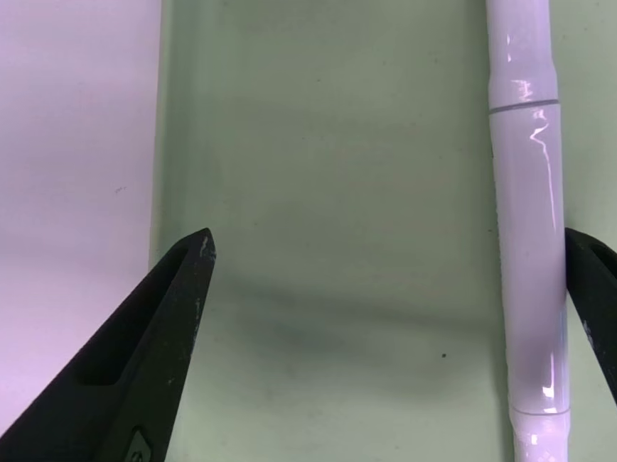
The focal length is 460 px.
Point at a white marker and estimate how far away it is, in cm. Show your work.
Location: (522, 72)
Opposite edges: (500, 251), (563, 248)
Size in pixels = √((563 - 500)² + (251 - 248)²) = 63 px
Actual size ≈ 1.4 cm
Depth = focal length × actual size / size in pixels = 460 × 1.4 / 63 = 10.2 cm
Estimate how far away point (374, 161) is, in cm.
11.1
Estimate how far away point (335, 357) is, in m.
0.128
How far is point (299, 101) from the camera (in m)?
0.110
